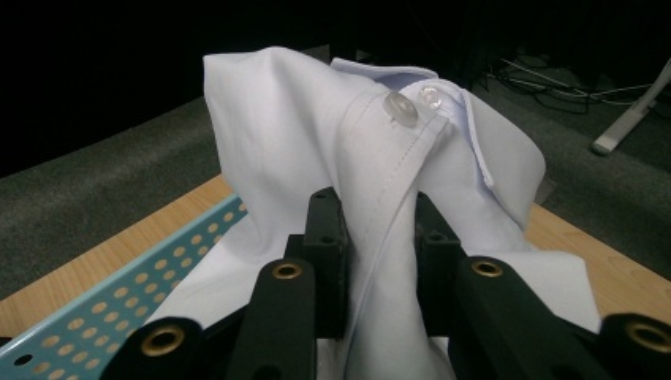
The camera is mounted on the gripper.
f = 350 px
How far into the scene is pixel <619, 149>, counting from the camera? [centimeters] 140.4 centimeters
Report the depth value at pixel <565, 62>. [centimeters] 180.1 centimeters
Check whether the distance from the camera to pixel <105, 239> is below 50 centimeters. No
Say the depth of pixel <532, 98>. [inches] 64.1 inches
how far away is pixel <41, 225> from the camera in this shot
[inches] 44.8 inches
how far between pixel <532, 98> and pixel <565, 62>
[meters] 0.405 meters
